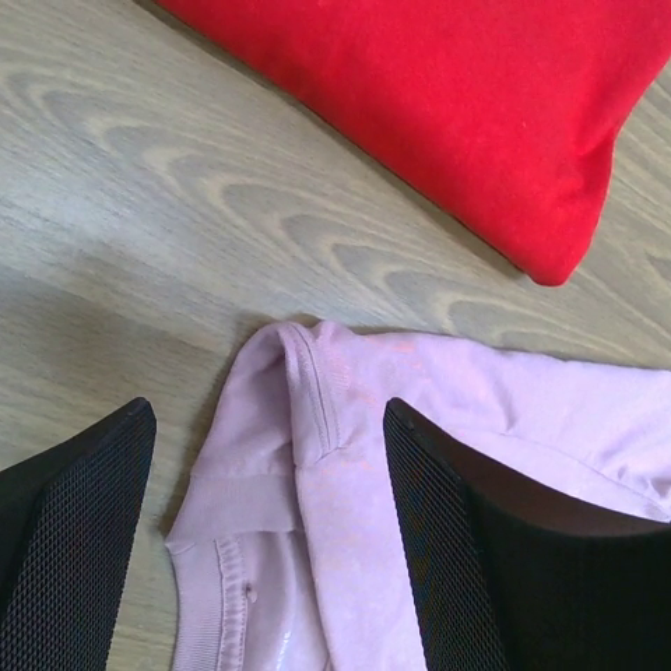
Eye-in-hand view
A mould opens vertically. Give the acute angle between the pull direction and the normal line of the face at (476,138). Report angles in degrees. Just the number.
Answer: 6
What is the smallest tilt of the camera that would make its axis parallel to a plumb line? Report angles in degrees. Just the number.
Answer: 26
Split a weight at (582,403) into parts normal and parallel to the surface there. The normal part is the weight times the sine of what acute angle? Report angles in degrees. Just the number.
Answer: 87
